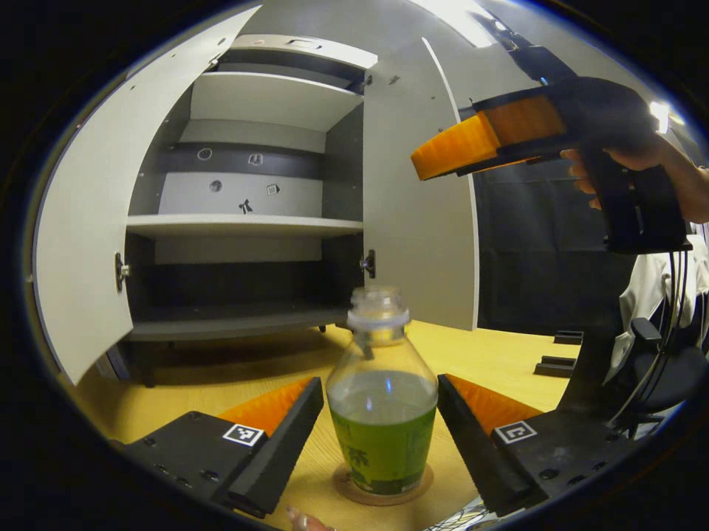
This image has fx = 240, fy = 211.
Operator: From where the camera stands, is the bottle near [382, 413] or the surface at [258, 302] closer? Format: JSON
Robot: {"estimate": "bottle near [382, 413]"}
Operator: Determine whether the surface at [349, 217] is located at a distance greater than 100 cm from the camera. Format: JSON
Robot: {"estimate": false}
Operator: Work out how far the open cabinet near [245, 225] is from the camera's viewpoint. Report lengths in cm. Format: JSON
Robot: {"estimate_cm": 39.3}
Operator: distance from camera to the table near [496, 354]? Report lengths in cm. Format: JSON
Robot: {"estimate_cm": 44.3}
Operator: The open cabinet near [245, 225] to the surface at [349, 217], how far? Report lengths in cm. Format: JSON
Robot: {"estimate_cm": 27.7}
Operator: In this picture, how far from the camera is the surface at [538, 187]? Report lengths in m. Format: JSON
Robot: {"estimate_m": 0.806}
